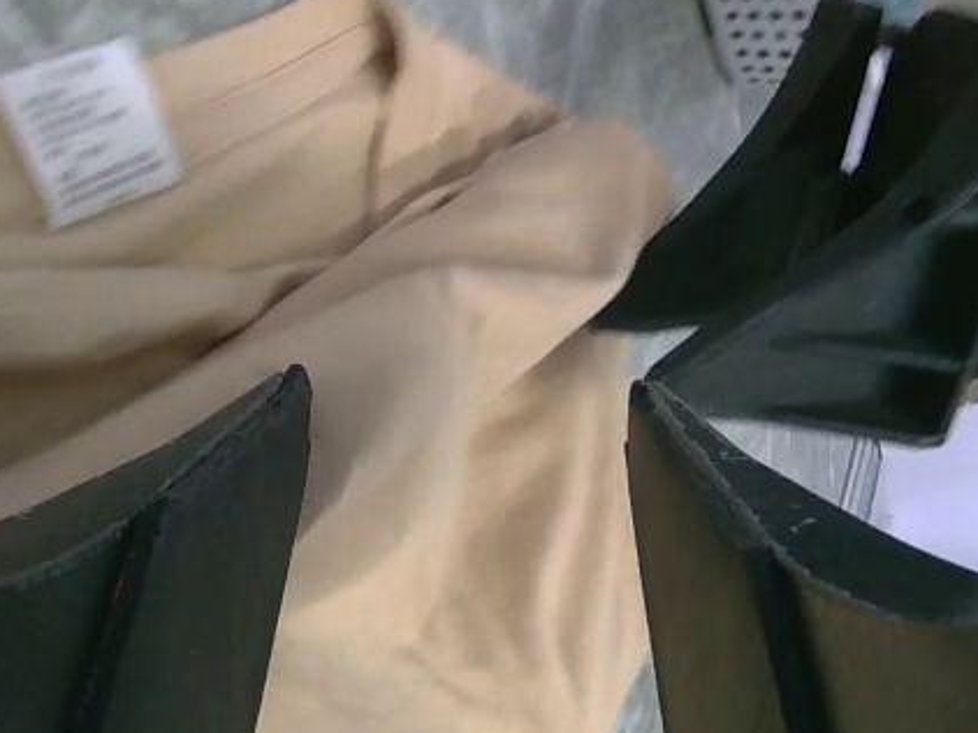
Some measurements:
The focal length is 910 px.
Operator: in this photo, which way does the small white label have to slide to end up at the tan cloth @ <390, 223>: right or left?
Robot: right
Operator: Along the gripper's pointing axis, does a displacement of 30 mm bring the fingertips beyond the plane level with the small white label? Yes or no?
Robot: No.
